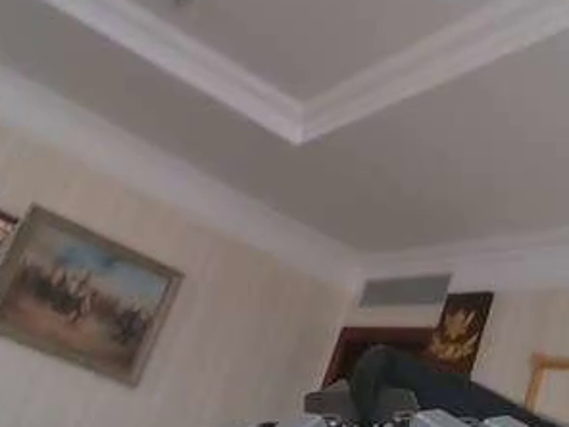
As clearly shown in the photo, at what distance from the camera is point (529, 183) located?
2709mm

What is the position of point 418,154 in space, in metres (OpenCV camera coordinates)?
(0.498, -0.218, 2.813)

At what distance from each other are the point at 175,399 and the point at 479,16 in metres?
2.447

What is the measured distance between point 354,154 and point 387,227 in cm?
76.0

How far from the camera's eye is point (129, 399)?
143.38 inches

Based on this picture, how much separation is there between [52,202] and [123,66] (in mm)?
915

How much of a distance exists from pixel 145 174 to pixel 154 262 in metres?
0.440

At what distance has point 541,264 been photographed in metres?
3.026

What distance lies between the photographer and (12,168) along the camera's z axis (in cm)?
353.7

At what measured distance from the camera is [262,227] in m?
4.043

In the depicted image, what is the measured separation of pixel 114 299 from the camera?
3.664 meters

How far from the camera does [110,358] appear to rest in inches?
142.63

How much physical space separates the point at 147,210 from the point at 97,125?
47.6 cm

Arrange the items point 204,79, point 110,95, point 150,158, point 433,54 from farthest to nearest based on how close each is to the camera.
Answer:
point 150,158 > point 110,95 > point 204,79 > point 433,54

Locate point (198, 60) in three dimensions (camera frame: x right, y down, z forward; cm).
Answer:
(-32.3, -58.0, 290.7)

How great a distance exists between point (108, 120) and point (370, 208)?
130.1 centimetres

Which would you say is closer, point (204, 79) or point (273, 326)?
point (204, 79)

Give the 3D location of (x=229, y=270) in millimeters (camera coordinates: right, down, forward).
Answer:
(-283, 296, 3955)

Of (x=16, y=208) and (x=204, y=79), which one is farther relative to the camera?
(x=16, y=208)

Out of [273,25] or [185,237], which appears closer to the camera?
[273,25]

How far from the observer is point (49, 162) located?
3.616 metres

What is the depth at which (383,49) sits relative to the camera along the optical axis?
2.467 meters

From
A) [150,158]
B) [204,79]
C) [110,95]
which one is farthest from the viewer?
[150,158]
